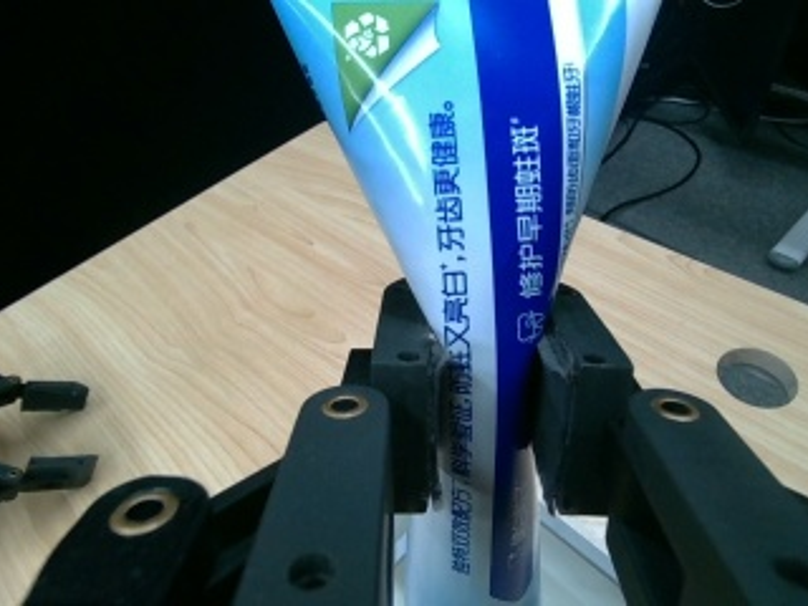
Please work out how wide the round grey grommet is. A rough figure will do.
50 millimeters wide.
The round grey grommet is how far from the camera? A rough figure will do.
Somewhere near 380 millimeters.
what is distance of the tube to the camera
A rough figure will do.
Roughly 78 millimeters.
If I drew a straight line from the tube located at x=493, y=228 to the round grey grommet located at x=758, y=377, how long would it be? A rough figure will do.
~377 millimeters
